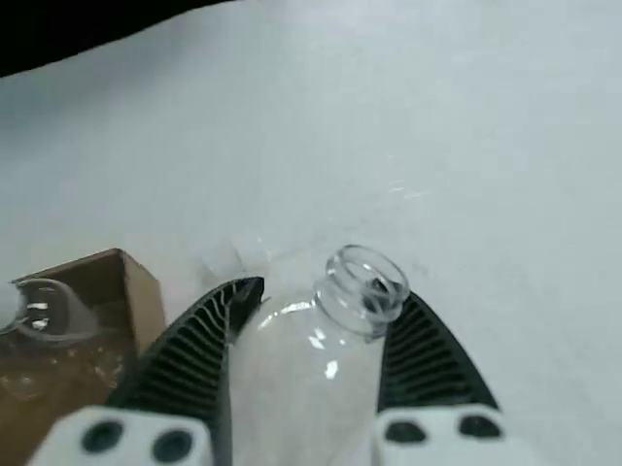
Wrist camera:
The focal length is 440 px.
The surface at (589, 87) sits 363 mm from the camera.
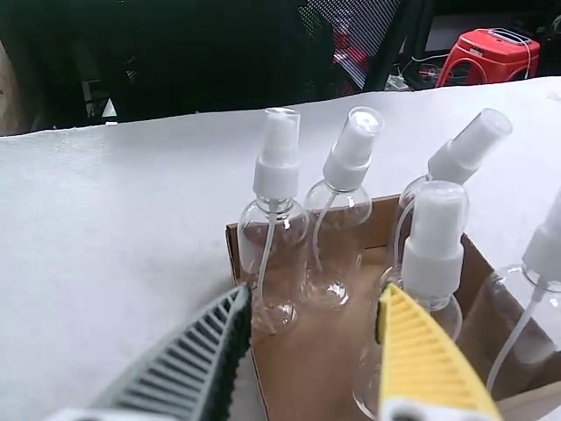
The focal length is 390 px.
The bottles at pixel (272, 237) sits 218 mm from the camera.
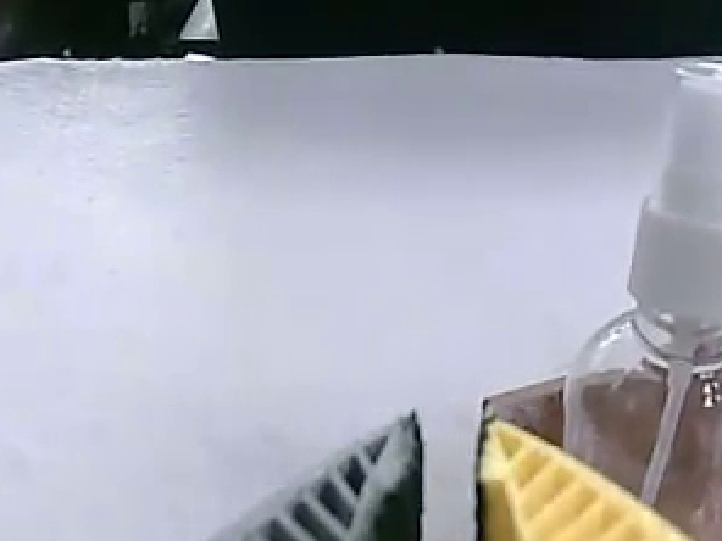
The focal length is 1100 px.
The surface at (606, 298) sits 378 mm from the camera.
